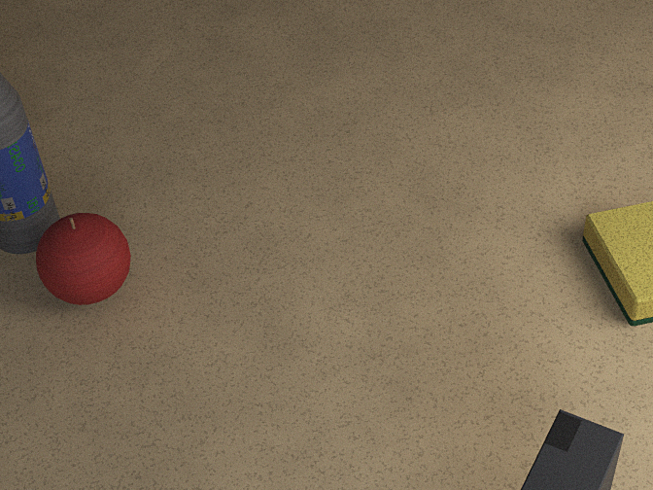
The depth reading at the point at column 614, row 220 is 87 cm.
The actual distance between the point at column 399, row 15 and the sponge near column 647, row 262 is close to 43 cm.
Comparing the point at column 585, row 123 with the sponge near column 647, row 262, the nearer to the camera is the sponge near column 647, row 262.
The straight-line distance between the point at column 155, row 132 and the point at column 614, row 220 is 43 cm.
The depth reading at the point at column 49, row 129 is 104 cm.
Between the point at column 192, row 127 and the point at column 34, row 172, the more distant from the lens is the point at column 192, row 127.
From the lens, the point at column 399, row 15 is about 114 cm away.
